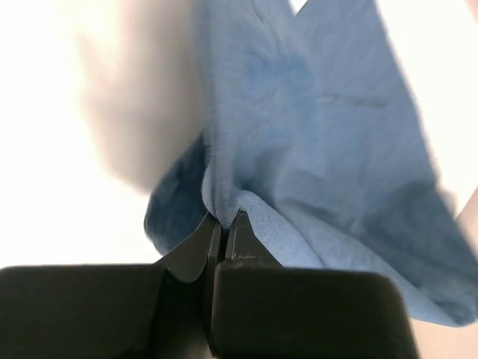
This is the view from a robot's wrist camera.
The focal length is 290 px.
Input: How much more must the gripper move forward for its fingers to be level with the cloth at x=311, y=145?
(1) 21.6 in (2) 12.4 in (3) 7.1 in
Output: (3)
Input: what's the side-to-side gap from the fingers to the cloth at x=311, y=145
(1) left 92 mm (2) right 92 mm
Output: (2)
